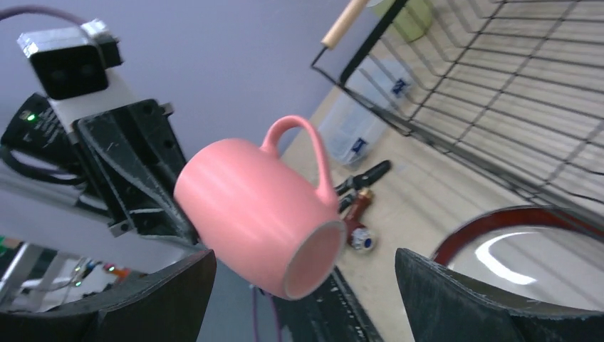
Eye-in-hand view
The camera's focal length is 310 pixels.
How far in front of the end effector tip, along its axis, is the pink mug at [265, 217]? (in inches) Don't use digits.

One inch.

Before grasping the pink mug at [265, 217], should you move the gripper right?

No.

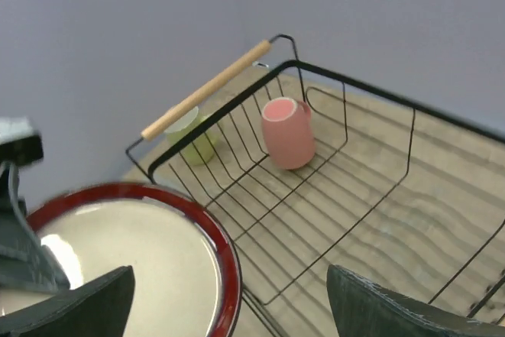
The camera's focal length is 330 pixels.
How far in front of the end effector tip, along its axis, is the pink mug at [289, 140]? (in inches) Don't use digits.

Fifteen inches.

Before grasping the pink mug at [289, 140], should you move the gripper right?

Yes.

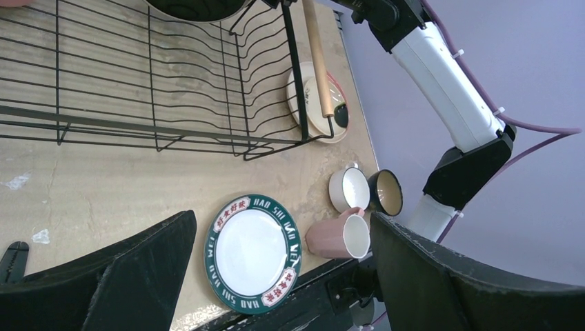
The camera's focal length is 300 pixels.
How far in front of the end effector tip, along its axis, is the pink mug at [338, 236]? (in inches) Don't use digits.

Eight inches.

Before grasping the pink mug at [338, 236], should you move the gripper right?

Yes.

